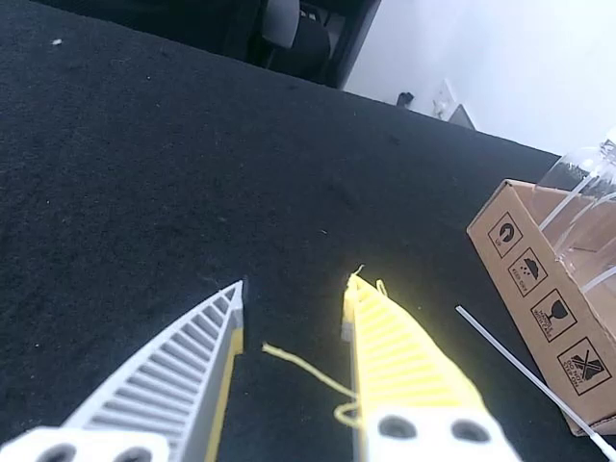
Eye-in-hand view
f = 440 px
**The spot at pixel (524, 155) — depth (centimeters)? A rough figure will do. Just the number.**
47

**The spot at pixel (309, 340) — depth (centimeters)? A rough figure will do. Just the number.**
23

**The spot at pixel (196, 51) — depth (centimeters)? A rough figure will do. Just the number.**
42

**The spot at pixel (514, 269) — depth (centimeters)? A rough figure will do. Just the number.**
29

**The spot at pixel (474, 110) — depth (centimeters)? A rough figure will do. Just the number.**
142

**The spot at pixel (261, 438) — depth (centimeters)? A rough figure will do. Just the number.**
19

